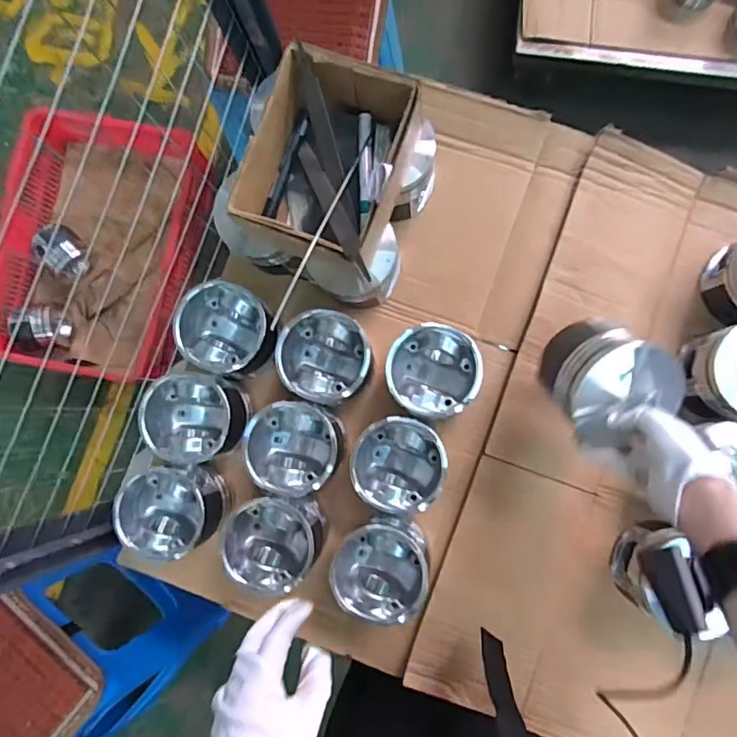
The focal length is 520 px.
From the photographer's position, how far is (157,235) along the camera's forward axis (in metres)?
1.35

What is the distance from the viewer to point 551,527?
2.185 feet

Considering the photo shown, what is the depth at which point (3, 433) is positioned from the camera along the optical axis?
1.48 metres

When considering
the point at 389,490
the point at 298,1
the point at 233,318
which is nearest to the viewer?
the point at 389,490

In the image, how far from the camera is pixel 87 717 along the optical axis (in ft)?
2.75

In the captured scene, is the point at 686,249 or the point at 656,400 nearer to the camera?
the point at 656,400

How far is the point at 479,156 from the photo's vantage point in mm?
733

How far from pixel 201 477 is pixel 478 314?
1.401ft

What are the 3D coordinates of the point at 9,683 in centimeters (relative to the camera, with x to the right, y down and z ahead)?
(-58.5, 51.6, 84.9)

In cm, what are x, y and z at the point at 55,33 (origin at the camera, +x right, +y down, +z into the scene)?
(-80.4, -85.9, 142.3)

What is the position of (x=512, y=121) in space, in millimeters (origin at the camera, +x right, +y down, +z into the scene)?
(198, -337, 717)

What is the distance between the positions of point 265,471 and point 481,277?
39.1 centimetres

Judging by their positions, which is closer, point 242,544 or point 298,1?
point 242,544

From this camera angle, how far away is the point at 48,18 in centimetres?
141.6

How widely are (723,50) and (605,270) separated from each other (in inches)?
34.38

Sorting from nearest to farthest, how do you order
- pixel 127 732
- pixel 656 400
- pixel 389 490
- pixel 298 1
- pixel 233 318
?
1. pixel 656 400
2. pixel 389 490
3. pixel 233 318
4. pixel 298 1
5. pixel 127 732

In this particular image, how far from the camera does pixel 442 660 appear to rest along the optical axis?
0.65m

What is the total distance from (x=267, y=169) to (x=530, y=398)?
1.386 feet

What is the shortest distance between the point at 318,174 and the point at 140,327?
97.4cm

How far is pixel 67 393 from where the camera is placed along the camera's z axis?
56.73 inches

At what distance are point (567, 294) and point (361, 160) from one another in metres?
0.31

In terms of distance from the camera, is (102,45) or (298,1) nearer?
(298,1)

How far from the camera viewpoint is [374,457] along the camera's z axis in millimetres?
656
